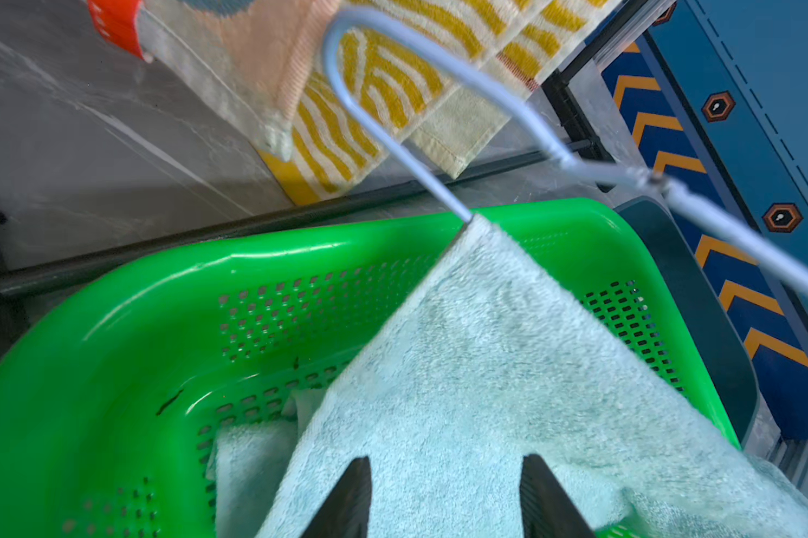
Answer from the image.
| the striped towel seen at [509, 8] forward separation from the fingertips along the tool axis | 14 centimetres |
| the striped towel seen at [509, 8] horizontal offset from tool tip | right: 3 centimetres |
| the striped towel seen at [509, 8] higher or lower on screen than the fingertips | higher |
